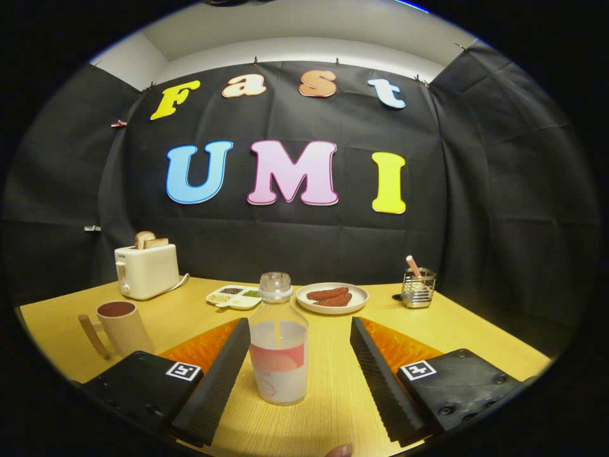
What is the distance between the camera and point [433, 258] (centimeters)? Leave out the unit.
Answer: 76.5
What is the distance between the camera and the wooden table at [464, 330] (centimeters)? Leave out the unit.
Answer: 29.5
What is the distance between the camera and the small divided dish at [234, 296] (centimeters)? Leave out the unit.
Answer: 52.7
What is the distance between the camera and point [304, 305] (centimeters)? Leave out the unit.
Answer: 49.5
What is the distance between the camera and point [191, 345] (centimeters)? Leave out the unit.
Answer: 8.8
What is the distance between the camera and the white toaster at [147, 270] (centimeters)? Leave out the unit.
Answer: 44.6
